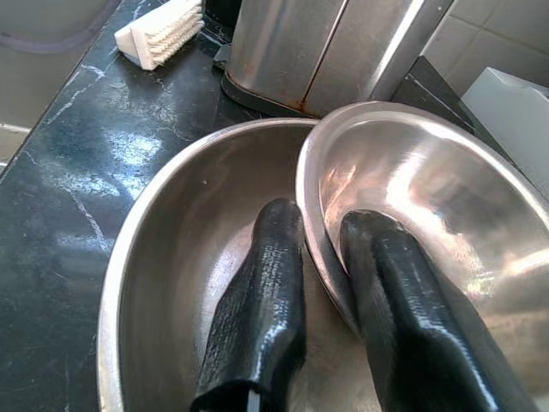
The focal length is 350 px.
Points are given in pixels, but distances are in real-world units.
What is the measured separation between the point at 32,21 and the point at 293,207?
0.415m

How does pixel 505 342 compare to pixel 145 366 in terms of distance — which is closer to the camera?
pixel 145 366

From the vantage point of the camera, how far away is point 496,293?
0.485 ft

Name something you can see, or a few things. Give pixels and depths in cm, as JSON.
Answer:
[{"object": "larger bowl", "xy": [180, 233], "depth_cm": 12.2}, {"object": "white scrubbing brush", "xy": [158, 33], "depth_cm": 21.1}, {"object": "smaller bowl", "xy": [411, 172], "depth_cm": 16.7}, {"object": "steel canister", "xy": [326, 51], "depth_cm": 20.2}]

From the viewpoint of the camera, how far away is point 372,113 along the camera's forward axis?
151mm

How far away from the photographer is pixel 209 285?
0.127 m

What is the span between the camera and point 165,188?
0.355 feet

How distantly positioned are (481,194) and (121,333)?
160mm

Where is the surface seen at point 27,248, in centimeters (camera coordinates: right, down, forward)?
(-8.6, 1.7, 11.9)

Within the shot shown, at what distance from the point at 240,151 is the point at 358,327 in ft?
0.300

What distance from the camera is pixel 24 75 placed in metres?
0.399

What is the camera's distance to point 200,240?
0.133 m

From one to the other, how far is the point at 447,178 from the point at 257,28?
13.9 centimetres

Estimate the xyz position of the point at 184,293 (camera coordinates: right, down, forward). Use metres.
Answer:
(-0.031, 0.032, 0.119)

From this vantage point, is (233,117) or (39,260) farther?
(233,117)

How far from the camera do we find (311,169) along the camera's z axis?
0.118 meters

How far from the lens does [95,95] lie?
186mm

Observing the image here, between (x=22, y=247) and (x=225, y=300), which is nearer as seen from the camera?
(x=225, y=300)
